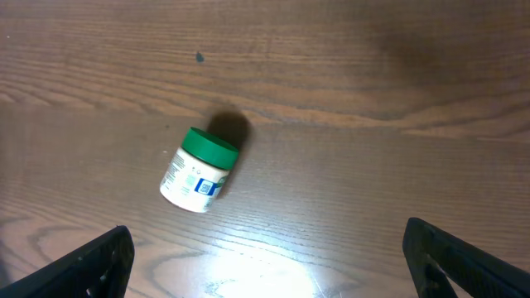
<question>How far ahead, along the approach direction, is the jar from the gripper fingers?</question>
<answer>18.6 cm</answer>
<question>Does the jar lie left or right of the jaws?</question>
<answer>left</answer>
